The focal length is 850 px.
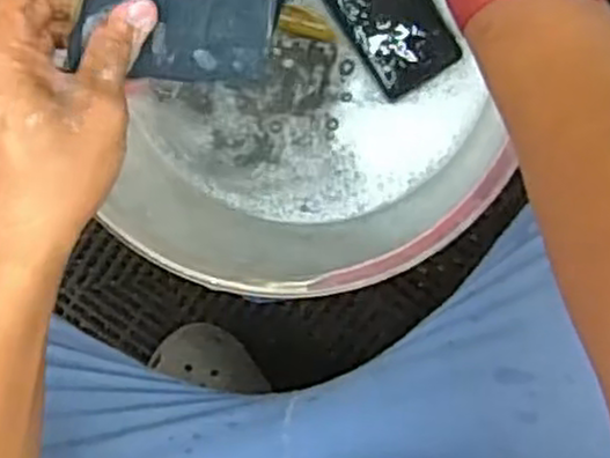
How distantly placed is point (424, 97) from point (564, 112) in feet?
0.799

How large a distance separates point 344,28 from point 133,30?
203 millimetres

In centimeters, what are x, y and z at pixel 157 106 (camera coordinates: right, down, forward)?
(-10.7, -8.9, 61.1)

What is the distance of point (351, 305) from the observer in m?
0.824

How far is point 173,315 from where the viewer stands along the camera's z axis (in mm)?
835

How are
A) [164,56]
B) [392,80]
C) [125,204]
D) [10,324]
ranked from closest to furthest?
[10,324] → [164,56] → [125,204] → [392,80]

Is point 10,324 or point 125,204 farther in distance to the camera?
point 125,204

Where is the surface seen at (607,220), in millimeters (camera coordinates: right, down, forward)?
(107, -3, 300)

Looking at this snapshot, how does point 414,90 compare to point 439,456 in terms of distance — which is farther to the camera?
point 414,90

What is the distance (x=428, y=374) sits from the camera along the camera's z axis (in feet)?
1.584

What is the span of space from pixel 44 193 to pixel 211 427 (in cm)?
19.1

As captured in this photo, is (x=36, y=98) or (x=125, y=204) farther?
(x=125, y=204)

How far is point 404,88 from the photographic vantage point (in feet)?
1.890

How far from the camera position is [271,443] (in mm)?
485

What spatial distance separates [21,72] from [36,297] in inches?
3.96

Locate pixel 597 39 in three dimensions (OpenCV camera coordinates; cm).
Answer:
(12.5, -8.0, 35.3)

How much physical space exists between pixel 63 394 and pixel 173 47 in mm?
213

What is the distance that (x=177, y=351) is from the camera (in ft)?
2.672

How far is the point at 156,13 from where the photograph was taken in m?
0.416

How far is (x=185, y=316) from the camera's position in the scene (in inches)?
32.79

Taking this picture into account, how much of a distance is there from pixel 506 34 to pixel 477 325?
7.00 inches

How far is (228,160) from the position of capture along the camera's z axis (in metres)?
0.605

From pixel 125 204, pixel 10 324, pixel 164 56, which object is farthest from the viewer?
pixel 125 204
